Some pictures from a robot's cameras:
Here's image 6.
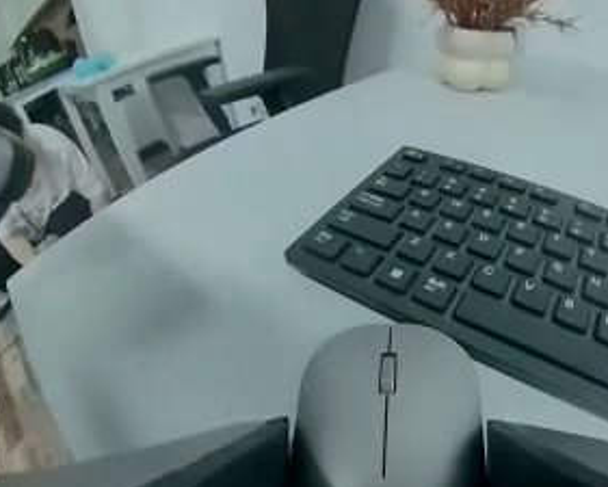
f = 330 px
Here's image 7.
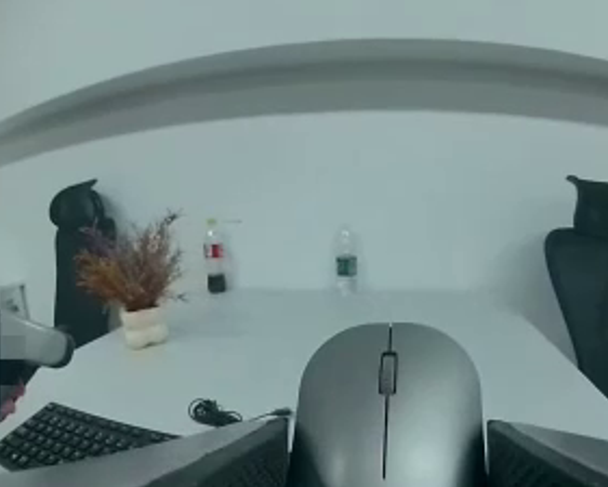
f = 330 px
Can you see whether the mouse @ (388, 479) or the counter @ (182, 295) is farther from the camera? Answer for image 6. The counter is further.
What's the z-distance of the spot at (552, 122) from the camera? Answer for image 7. It's roughly 79.8cm from the lens.
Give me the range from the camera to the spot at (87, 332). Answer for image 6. I'd say 17.0cm.
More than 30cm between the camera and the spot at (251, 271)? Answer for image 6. no
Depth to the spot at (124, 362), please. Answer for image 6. 15.0cm.
